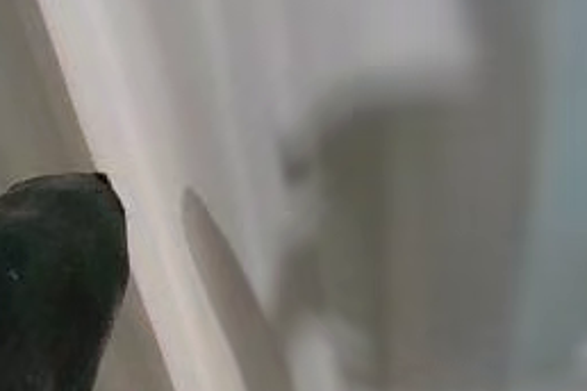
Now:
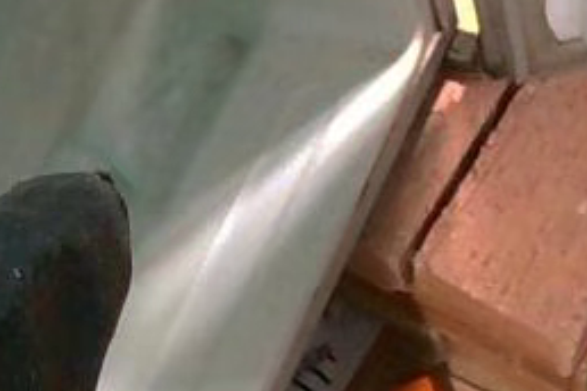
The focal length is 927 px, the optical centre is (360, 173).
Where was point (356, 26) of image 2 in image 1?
out of view
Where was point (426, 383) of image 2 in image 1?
out of view
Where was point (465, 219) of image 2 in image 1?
out of view
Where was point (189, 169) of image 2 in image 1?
out of view
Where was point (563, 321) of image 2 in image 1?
out of view
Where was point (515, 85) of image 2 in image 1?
out of view
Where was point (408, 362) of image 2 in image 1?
out of view
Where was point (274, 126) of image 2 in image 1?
out of view
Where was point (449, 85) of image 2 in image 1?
out of view
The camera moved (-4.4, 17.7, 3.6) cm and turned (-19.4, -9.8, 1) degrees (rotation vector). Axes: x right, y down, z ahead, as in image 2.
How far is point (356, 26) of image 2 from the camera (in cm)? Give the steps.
Match in image 1: out of view, so can't triangulate
Depth by eye ≈ 46.7 cm
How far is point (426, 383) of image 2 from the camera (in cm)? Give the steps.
Match in image 1: out of view, so can't triangulate
Depth by eye ≈ 61.5 cm
